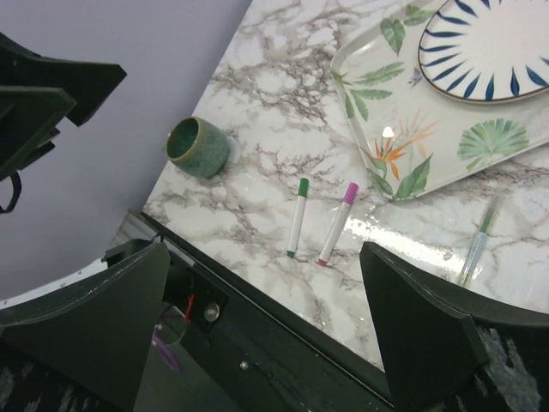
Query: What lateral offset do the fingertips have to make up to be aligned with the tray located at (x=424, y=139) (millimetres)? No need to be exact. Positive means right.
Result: 201
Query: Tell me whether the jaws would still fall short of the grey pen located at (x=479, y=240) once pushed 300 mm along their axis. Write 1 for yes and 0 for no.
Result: 0
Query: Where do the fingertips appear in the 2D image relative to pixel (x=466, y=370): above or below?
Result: above
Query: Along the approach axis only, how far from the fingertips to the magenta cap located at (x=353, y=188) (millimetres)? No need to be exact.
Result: 243
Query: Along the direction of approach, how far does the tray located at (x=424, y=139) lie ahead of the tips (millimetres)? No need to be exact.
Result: 269
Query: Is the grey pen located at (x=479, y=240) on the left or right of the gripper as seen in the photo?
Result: right
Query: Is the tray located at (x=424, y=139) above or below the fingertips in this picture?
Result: above
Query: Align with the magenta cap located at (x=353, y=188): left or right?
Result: right
